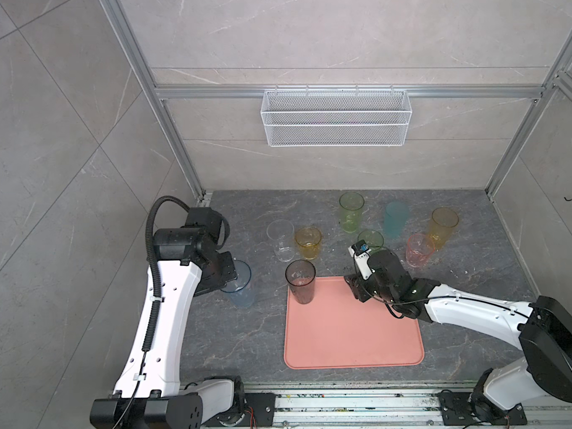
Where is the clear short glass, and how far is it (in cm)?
(280, 232), 110.7 cm
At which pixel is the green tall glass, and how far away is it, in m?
(351, 207), 1.000 m
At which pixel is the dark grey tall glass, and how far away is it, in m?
(297, 271), 0.841 m
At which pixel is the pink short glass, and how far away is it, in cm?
(419, 251), 103.3 cm
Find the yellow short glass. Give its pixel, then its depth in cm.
(308, 242), 107.9 cm
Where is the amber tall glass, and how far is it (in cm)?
(442, 225), 95.2 cm
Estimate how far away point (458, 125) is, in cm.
105.3
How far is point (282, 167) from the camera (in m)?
1.184
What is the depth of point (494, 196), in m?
1.281
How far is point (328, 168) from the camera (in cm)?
118.8
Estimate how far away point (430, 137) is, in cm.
109.2
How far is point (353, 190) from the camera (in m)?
1.244
